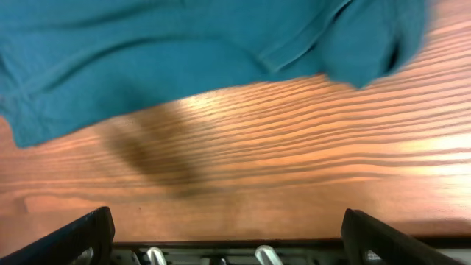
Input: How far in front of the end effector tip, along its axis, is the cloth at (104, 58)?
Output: 0.29 metres.
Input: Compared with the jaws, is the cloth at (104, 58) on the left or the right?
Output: Left.
